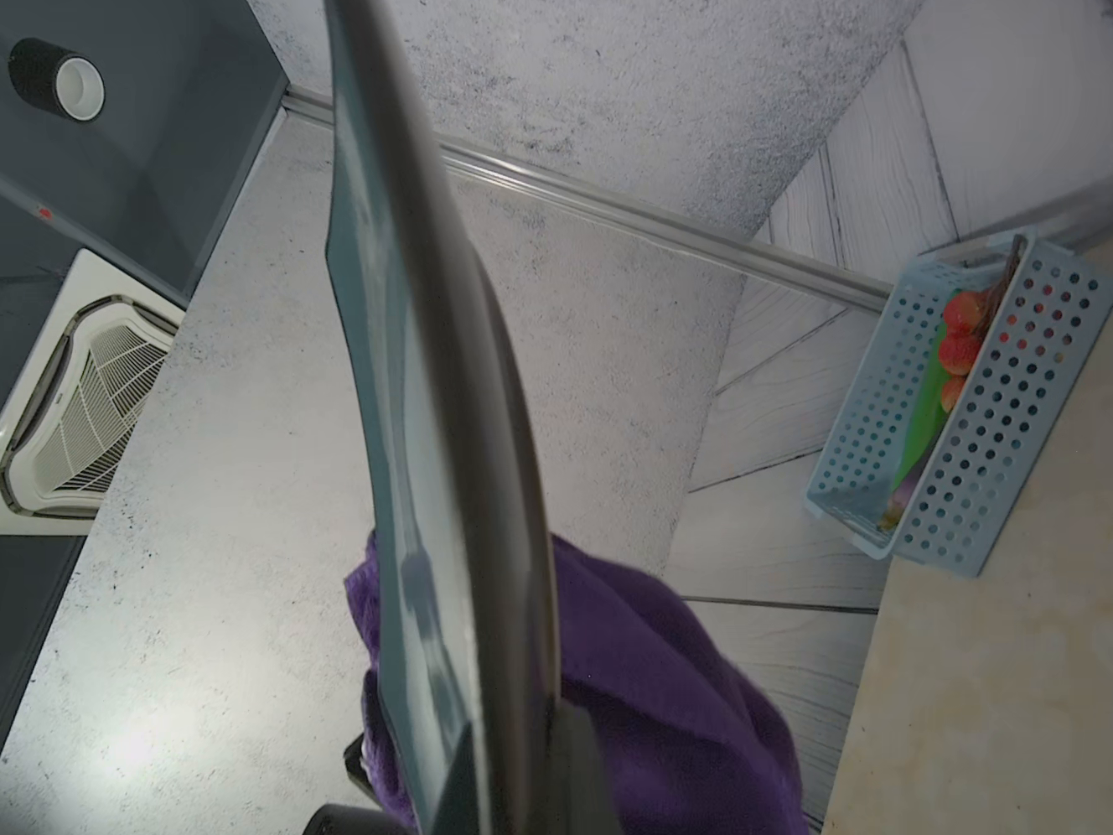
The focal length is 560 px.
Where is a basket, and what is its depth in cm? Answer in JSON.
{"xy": [1062, 294], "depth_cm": 44.5}
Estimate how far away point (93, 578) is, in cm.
66.5
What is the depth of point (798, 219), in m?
0.632
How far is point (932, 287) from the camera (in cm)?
60.3
